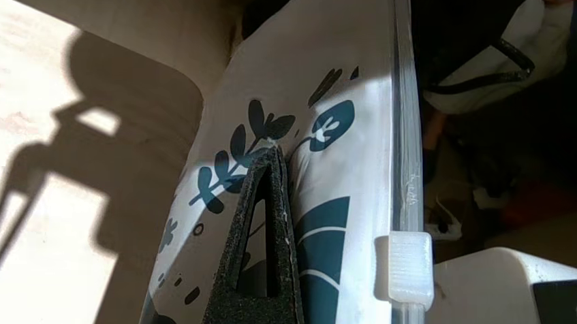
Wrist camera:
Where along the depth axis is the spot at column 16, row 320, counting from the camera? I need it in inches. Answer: I'd estimate 7.9 in.
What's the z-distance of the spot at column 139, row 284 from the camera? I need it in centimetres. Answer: The spot at column 139, row 284 sits about 24.6 cm away.
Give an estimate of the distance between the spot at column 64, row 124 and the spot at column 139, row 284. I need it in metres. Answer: My estimate is 0.108 m.
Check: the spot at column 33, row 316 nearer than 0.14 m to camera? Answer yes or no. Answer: No
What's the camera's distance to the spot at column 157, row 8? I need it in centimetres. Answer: About 141.3 cm from the camera.
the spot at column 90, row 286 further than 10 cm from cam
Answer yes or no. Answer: Yes
